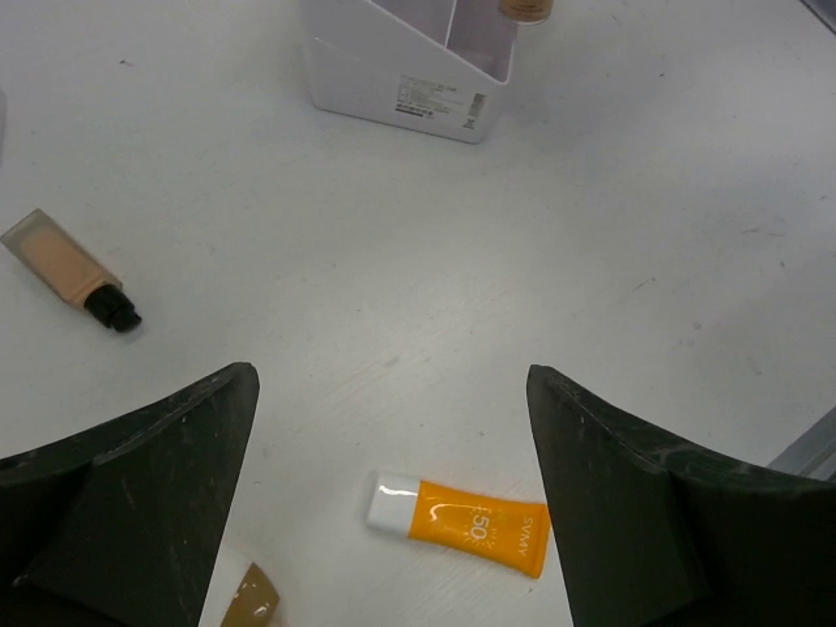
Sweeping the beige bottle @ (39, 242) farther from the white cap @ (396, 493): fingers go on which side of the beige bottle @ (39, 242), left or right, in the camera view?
right
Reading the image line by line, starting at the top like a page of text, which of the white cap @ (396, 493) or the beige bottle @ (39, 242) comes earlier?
the beige bottle
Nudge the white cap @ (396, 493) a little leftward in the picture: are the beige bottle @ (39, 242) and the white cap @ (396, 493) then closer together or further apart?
closer together
